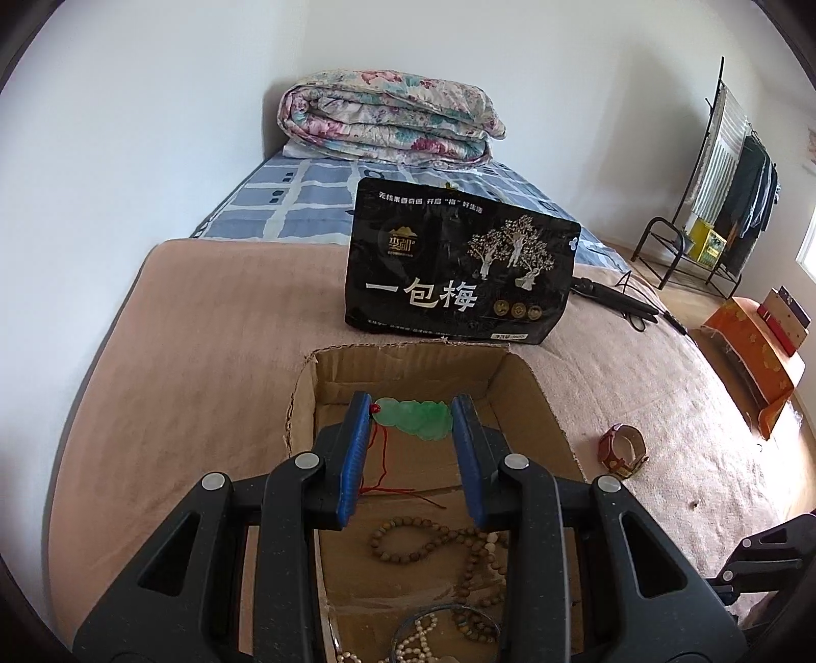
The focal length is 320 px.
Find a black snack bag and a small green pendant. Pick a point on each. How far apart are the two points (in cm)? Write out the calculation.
Black snack bag: at (452, 263), depth ≈ 29.6 cm
Small green pendant: at (426, 419), depth ≈ 12.0 cm
Difference in the image plane ≈ 10.1 cm
Depth difference = 29.6 − 12.0 = 17.6 cm
Distance = √(difference in the image plane² + depth difference²) = √(10.1² + 17.6²) = 20.3 cm
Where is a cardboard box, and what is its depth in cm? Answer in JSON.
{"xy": [511, 392], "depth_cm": 24.5}
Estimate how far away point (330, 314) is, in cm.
33.3
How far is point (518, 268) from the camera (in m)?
0.309
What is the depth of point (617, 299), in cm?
45.8
